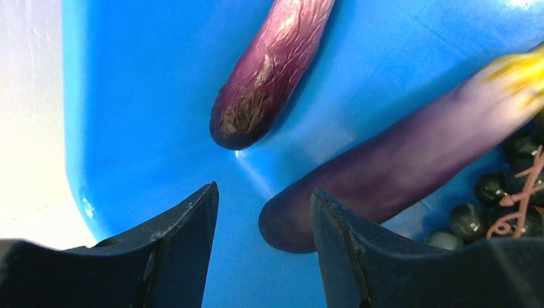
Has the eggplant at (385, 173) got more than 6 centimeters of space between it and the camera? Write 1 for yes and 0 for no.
1
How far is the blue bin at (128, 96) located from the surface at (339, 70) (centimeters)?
12.5 centimeters
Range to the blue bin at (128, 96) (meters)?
0.149 meters
